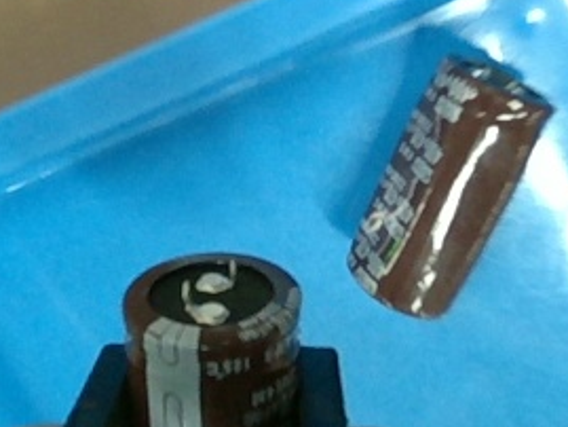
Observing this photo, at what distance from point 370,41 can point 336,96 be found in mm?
17

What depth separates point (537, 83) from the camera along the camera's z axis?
0.693 ft

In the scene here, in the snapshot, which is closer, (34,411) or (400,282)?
(400,282)

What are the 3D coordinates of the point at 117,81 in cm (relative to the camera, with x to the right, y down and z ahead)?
(-3.8, -3.0, 18.4)

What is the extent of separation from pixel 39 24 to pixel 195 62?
56mm

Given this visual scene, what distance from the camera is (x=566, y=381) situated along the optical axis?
248mm

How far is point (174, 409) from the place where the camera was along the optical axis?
0.13m

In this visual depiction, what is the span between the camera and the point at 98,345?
247 millimetres

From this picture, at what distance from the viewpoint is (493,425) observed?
25.5 cm

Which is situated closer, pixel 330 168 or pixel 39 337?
pixel 330 168

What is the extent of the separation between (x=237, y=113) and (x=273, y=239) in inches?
1.49

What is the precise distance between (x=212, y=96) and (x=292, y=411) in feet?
0.33

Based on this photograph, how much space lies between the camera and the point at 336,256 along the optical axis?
0.23m

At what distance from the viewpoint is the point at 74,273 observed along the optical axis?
238mm

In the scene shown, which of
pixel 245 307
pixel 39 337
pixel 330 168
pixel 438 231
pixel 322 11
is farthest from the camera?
pixel 39 337

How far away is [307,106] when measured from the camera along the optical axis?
0.22m

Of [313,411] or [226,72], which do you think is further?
[226,72]

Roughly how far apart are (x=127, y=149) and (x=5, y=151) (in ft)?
0.13

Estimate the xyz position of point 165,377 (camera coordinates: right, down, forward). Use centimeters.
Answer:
(-1.8, 2.5, 13.0)

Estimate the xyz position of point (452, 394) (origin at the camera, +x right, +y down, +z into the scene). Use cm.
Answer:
(5.0, 5.3, 25.0)

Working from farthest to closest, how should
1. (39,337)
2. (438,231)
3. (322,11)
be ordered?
(39,337) > (438,231) > (322,11)

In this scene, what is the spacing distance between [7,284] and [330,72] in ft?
0.37

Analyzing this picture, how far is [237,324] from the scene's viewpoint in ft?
0.43
